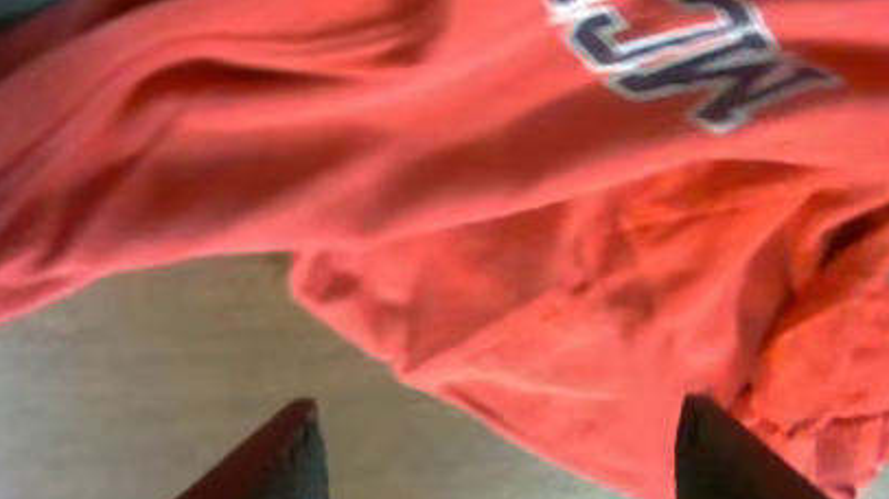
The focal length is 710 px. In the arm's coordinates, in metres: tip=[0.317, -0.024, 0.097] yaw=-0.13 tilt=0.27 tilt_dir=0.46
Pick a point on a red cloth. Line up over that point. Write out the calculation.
Red cloth: pixel (598, 226)
Going straight down, the gripper lands at: (431, 232)
Offset right in the image ≈ 0.052 m
Offset up in the image ≈ -0.014 m
Image right, in the arm's axes = (cos(yaw), sin(yaw)) = (cos(-0.13), sin(-0.13)) = (0.992, -0.130)
Image up, in the arm's axes = (-sin(yaw), cos(yaw)) = (0.130, 0.992)
Move = offset right * image right + offset up * image up = 0.052 * (0.992, -0.130) + (-0.014) * (0.130, 0.992) = (0.050, -0.021) m
Goal = tip + move = (0.317, -0.024) + (0.050, -0.021) = (0.367, -0.045) m
Distance to move = sqrt(0.050^2 + (-0.021)^2) = 0.054 m
Lined up before the move (within 0.02 m)? 0.054 >= 0.02, so no
